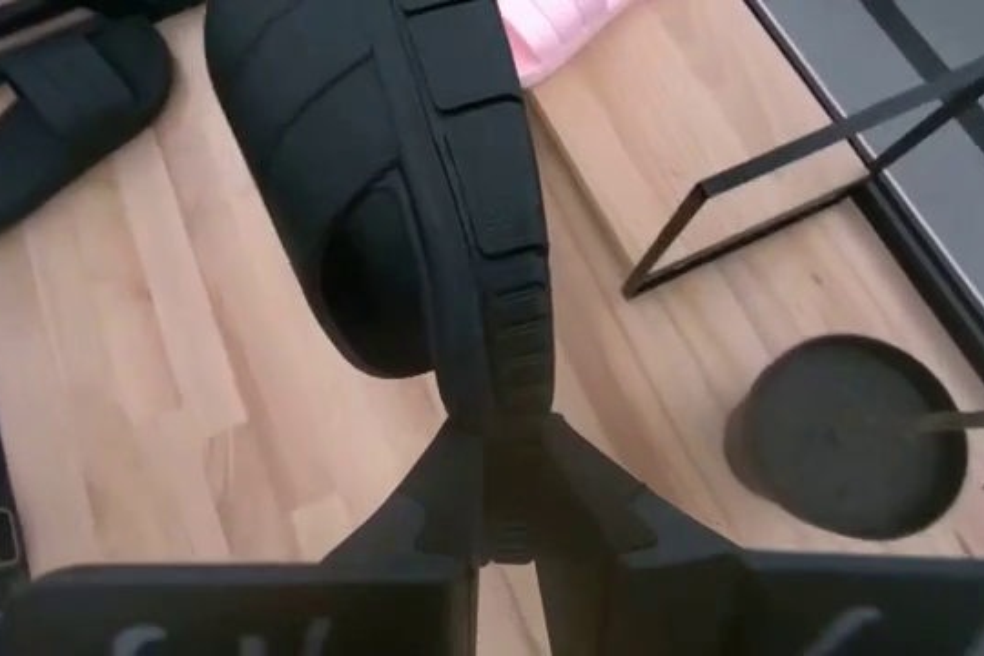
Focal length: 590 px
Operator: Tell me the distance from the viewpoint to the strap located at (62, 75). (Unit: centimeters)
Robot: 50.8
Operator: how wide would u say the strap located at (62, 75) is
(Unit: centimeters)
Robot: 9.0
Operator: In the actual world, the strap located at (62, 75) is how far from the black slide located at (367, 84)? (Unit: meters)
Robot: 0.561
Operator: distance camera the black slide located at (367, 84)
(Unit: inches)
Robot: 3.5
